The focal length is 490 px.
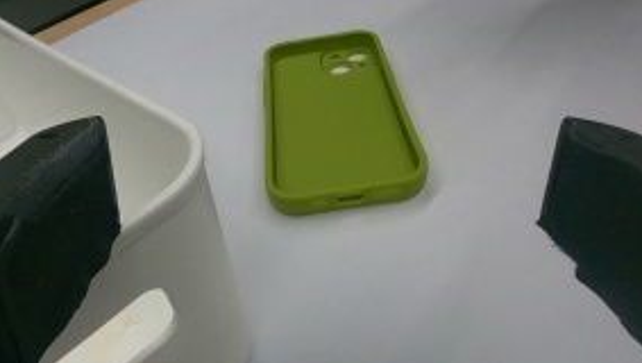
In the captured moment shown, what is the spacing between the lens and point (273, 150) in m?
0.26

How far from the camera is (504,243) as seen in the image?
20.4 centimetres

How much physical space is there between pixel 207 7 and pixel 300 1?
8.6cm

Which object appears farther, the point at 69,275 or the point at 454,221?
the point at 454,221

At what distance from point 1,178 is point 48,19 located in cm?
195.4

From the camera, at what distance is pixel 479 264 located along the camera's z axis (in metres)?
0.20

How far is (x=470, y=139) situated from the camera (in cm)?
25.4

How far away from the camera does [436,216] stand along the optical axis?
219mm

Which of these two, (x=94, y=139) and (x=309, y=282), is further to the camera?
(x=309, y=282)

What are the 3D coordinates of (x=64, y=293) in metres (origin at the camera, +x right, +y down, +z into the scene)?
(-0.039, 0.017, 0.074)

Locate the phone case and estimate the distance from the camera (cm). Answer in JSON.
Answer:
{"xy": [341, 121], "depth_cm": 27.6}

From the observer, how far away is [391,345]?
0.580 ft

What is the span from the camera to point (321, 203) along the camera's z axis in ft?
0.73

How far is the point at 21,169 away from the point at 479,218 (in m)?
0.18

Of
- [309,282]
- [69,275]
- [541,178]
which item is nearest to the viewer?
[69,275]

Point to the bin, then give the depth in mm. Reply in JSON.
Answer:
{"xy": [203, 264], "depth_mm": 127}

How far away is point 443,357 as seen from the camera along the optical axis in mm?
172

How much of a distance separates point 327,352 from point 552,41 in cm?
25.1

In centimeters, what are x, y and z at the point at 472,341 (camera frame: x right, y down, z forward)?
(5.2, 5.5, 17.5)
